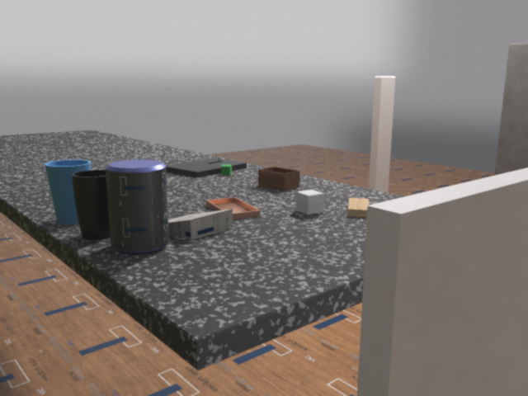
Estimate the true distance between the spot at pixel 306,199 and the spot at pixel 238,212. 4.4 inches.
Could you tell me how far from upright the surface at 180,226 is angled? 0 deg.
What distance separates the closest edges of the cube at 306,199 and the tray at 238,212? 2.7 inches.
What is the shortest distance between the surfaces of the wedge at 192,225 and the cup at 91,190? 2.1 inches.
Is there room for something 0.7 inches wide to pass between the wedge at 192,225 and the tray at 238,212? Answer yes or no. Yes.
